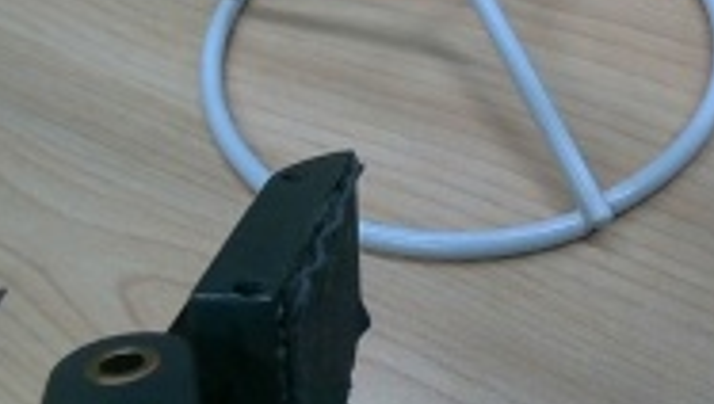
Need depth of the surface at (486, 78) from the camera. (Unit: cm) approximately 20.4 cm
distance from camera to the surface at (586, 192)? (Unit: cm) approximately 17.0 cm
Depth to the surface at (5, 402), please. (Unit: cm) approximately 17.4 cm
